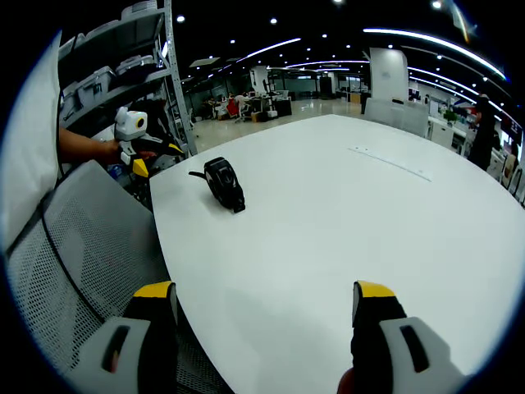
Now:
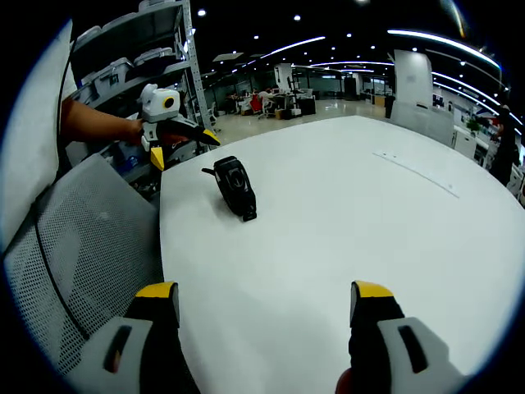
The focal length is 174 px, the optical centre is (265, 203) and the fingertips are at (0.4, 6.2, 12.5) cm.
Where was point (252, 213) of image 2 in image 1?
[241, 205]
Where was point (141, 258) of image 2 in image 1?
[142, 255]
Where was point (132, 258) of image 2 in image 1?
[135, 255]
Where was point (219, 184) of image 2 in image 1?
[209, 182]
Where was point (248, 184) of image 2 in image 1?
[236, 180]
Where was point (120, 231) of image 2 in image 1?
[119, 233]
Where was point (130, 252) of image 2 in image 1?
[131, 251]
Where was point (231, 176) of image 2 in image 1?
[221, 173]
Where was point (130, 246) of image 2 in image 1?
[130, 246]
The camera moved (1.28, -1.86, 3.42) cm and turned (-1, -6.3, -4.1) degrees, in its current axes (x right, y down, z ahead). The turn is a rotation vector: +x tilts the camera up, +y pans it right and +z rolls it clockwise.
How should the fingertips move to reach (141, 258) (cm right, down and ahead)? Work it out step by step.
In image 1: (142, 255)
Lens distortion: noticeable, but triangulation still works here
Corrected for the turn = (142, 255) rotated by (1, 6.3, 4.1) degrees = (166, 241)
Shift in x = 166 - 141 = 25 px
Pixels from centre = 166 - 265 = -99 px
Depth = (focal length * move right - pixels from centre * move ahead) / shift = (174 * 1.28 - (-99) * 3.42) / 25 = (222.72 - (-338.58)) / 25 = 561.3 / 25 = 22.5 cm
Right of the camera ~ -20.8 cm
Down from the camera ~ 9.2 cm
Offset = (right, down, depth) - fingertips = (-20.8, 9.2, 22.5) - (0.4, 6.2, 12.5) = (-21.2, 3.0, 10.0) cm
Would closing now pinch that exact spot? no
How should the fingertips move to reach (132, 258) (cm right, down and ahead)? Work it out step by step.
In image 1: (135, 255)
Lens distortion: too large to triangulate
Depth by eye ~ 19.6 cm
Right of the camera ~ -20.2 cm
Down from the camera ~ 8.4 cm
Offset = (right, down, depth) - fingertips = (-20.2, 8.4, 19.6) - (0.4, 6.2, 12.5) = (-20.6, 2.2, 7.1) cm
Would closing now pinch that exact spot? no
